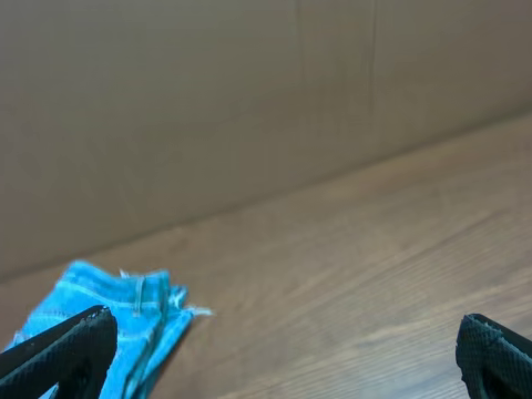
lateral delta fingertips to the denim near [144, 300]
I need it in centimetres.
Probably 18.6 cm left.
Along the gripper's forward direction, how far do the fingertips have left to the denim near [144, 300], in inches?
The denim near [144, 300]: 11.3 in.
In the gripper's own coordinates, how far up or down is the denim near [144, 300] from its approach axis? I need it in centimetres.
Move the gripper 24.7 cm down.
